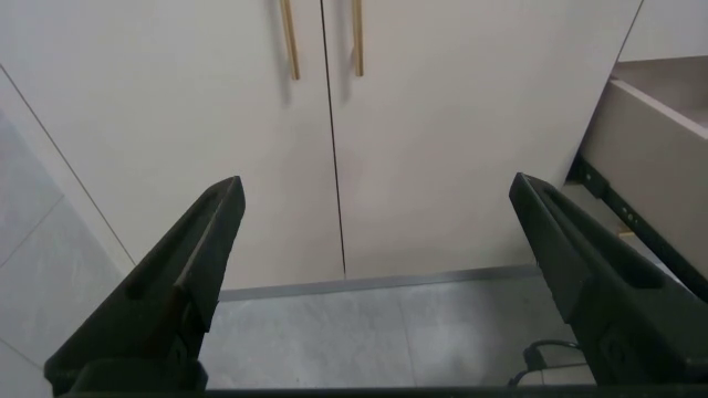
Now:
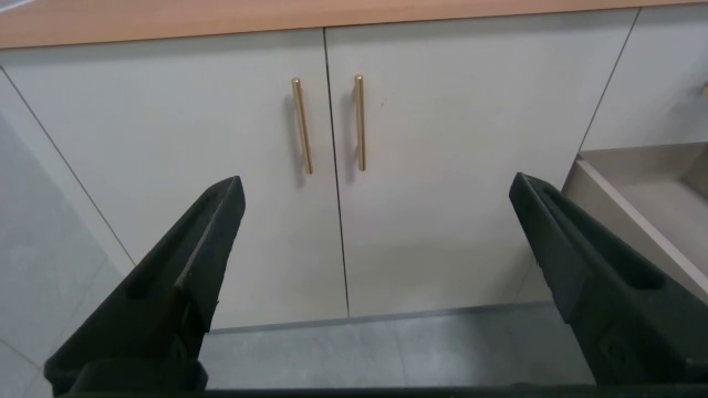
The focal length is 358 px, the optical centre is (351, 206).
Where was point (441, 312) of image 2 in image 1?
[449, 277]
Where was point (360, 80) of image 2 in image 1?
out of view
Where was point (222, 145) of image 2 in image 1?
[194, 49]
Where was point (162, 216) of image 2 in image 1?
[127, 148]
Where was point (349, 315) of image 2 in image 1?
[345, 277]
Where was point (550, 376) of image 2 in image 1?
[572, 346]
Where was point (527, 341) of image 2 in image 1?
[544, 309]
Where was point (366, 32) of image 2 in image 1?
out of view
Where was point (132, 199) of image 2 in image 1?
[91, 125]
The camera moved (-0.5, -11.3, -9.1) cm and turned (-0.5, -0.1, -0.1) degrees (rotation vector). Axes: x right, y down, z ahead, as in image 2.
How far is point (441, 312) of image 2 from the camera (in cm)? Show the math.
Match in image 1: (449, 277)
Lens distortion: small
With the camera's turn undone = (449, 277) rotated by (0.5, 0.1, 0.1) degrees = (449, 274)
Shift in y = 274 - 312 = -38 px
Pixels from centre = 274 - 206 = 68 px
Depth = (focal length * move down - pixels from centre * move ahead) / shift = (358 * (-11.3) - 68 * (-9.1)) / (-38) = (-4045.4 - (-618.8)) / (-38) = -3426.6 / (-38) = 90.2 cm
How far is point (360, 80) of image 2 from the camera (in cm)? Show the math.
Match in image 1: out of view, so can't triangulate
Depth ~ 46.9 cm
